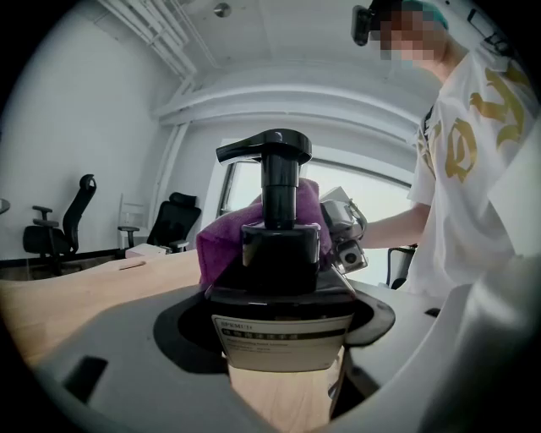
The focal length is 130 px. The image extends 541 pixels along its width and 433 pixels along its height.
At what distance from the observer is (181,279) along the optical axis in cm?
35.5

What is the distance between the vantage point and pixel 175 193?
1.306 metres

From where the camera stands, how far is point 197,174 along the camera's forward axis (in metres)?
1.408

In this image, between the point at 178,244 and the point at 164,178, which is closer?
the point at 178,244

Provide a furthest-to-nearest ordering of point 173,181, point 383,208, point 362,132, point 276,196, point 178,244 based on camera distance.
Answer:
point 173,181 → point 383,208 → point 362,132 → point 178,244 → point 276,196

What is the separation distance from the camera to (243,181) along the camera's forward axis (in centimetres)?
164.1

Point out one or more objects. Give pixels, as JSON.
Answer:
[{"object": "black pump-top soap dispenser", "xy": [276, 253]}]

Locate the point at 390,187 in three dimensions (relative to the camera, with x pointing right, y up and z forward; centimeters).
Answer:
(138.0, 35.8, 122.0)

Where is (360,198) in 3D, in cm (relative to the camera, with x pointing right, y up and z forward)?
(98.3, 21.6, 131.8)

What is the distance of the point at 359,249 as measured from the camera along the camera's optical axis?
17.8 cm

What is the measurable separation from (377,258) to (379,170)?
1.005 metres

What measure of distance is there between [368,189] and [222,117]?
1995mm

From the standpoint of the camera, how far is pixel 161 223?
1.122m

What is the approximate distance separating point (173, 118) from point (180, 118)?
14.9 centimetres

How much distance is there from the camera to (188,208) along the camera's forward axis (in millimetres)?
1299

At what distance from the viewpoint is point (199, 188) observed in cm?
139.3

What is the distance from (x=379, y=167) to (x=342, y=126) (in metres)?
0.587

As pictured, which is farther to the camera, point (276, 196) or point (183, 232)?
point (183, 232)
